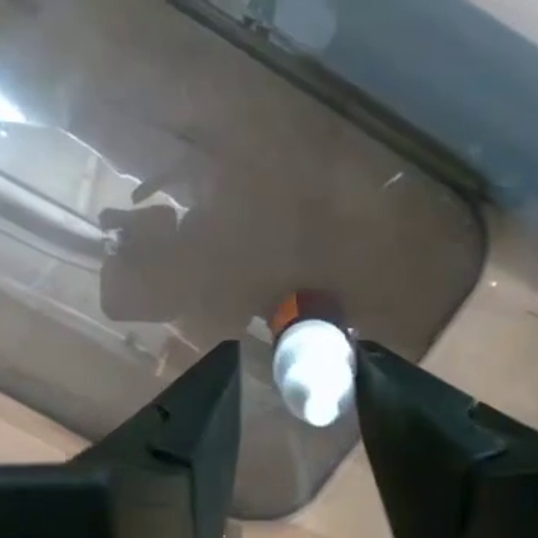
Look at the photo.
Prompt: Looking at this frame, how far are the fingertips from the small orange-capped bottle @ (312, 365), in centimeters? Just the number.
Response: 0.9

